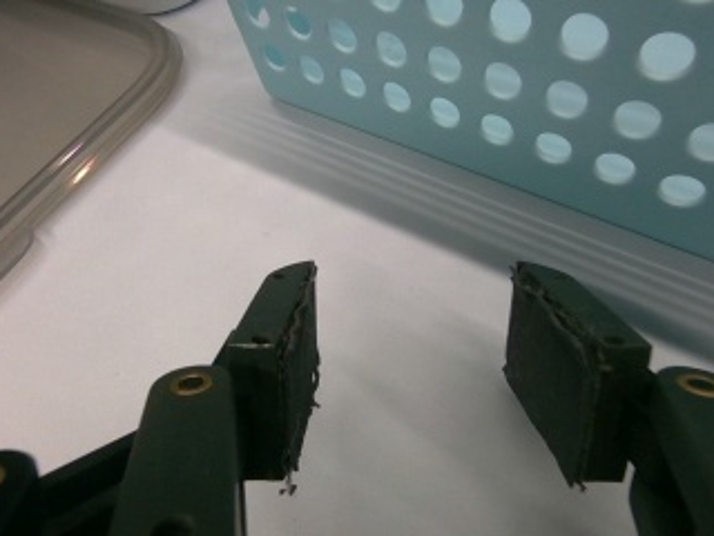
[request] Estimate how far the spot at (217, 65) lies from the spot at (213, 157) in the physical scene. Roughly is fine. Don't use digits.
[reply] Five centimetres
[request] Say which is more distant from the camera: the spot at (527, 128) or the spot at (213, 157).
[reply] The spot at (213, 157)
[request] Guess how far the spot at (217, 65) is from the lens. Roughly is fine. Don't use digits.
[reply] Nineteen centimetres
[request] Give the depth of the spot at (353, 217) relative to the camera. Roughly is fine. Don't use digits.
[reply] Fourteen centimetres
[request] how far apart the spot at (97, 396) and the spot at (701, 34)
Roughly is fine. Don't use digits.
[reply] Fifteen centimetres
[request] Of the spot at (701, 34) and the spot at (97, 396), is the latter farther from the camera? Answer yes or no.
[reply] Yes
